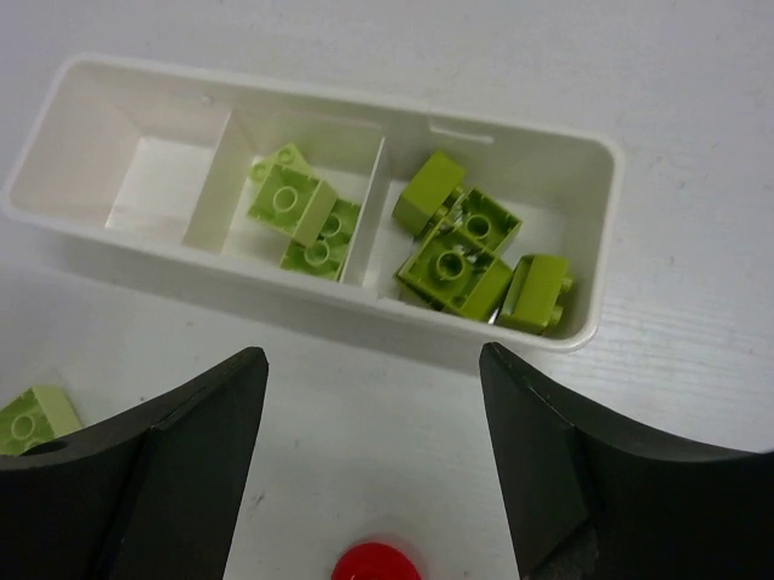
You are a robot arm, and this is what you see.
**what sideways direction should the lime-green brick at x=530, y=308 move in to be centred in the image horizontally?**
left

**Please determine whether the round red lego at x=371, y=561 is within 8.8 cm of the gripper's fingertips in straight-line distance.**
nope

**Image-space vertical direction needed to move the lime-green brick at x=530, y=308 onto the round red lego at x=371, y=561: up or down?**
down

